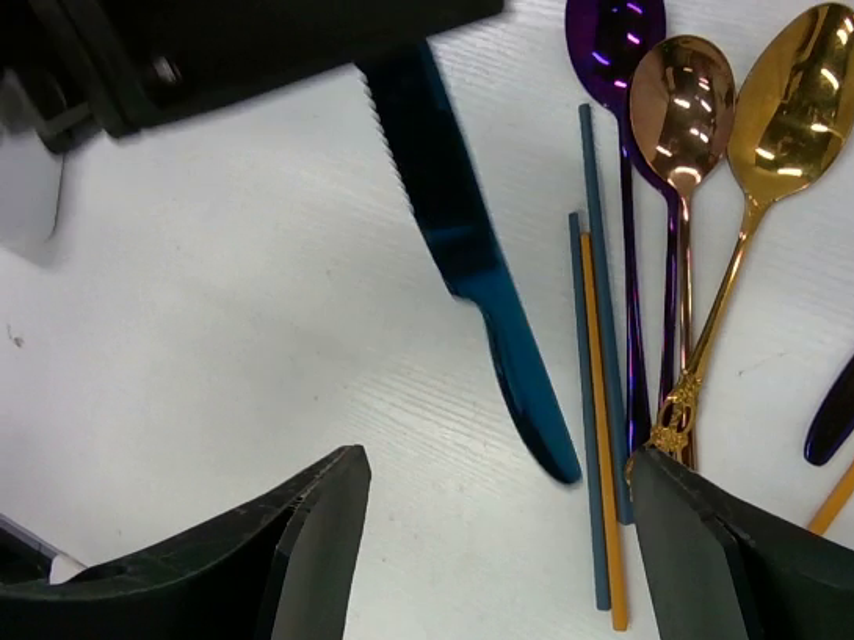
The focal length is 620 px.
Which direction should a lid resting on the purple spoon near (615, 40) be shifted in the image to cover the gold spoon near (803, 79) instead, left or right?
Right

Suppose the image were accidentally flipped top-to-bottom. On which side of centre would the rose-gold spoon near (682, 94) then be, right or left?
Right

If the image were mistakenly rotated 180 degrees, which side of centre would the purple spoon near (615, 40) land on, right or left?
Left

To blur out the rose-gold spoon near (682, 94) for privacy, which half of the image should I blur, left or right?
Right

